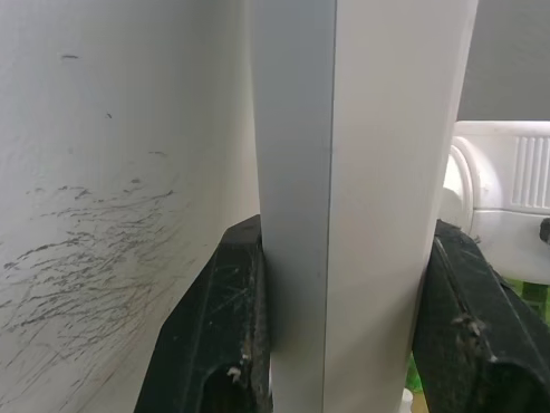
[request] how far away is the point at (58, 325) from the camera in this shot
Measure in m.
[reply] 0.094 meters
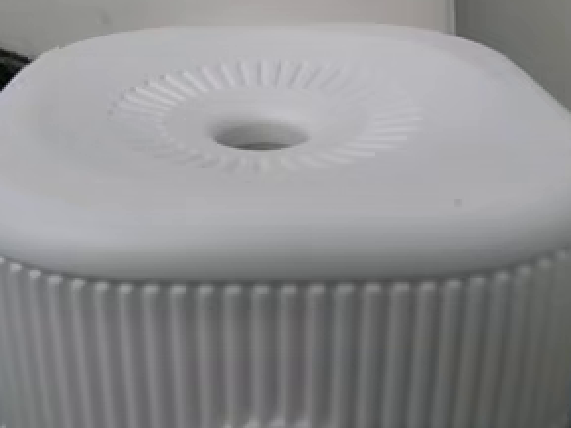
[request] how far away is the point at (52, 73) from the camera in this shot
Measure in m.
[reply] 0.084 meters
